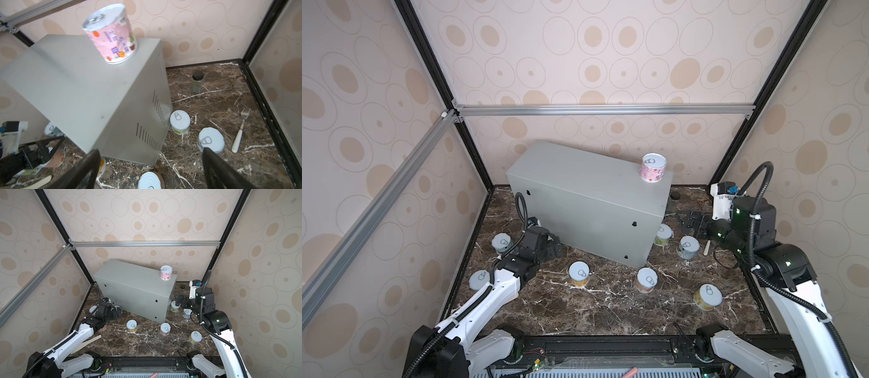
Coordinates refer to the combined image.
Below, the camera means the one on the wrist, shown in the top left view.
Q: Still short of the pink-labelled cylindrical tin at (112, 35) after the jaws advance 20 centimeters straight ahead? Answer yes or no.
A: no
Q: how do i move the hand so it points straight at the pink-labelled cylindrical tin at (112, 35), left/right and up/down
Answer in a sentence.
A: Correction is 5.6 centimeters to the left and 8.9 centimeters up.
